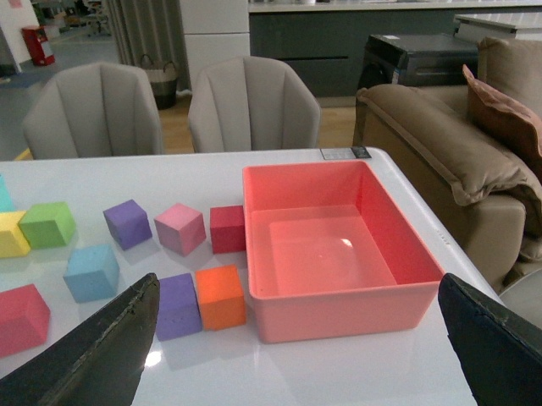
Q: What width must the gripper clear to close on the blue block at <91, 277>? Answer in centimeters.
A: 8.2 centimeters.
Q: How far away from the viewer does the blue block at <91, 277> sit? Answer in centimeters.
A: 47.9 centimeters.
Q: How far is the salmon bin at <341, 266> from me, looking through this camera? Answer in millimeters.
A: 563 millimeters.
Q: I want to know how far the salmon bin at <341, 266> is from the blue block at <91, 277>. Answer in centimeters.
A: 38.5 centimeters.
